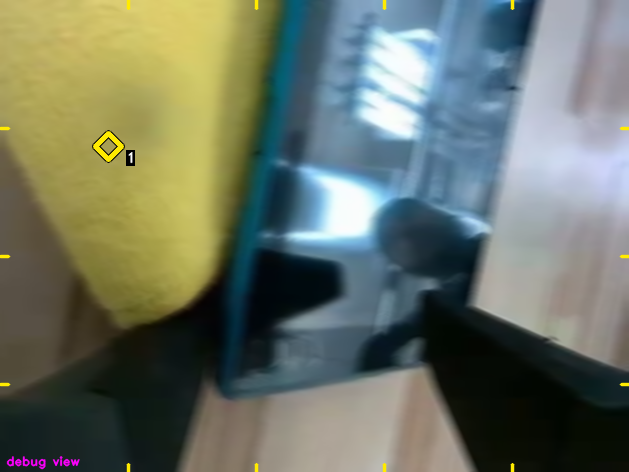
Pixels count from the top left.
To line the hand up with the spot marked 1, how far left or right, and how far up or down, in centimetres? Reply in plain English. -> Go 4.2 cm to the left and 4.5 cm up.
